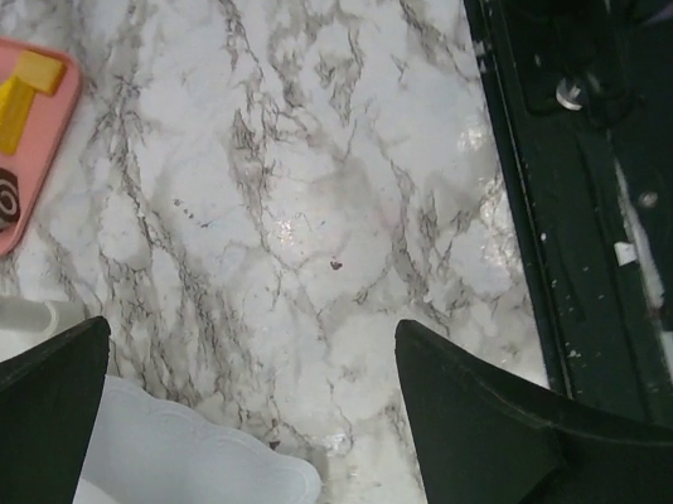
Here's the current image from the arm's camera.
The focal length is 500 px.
Tell me whether the jaws would still fall short of the white wavy plate at pixel (235, 497) once pushed 1 cm along their axis.
(A) No
(B) Yes

B

Left or right: which way must the jaws travel to line up with the white wavy plate at pixel (235, 497)?
(A) left
(B) right

A

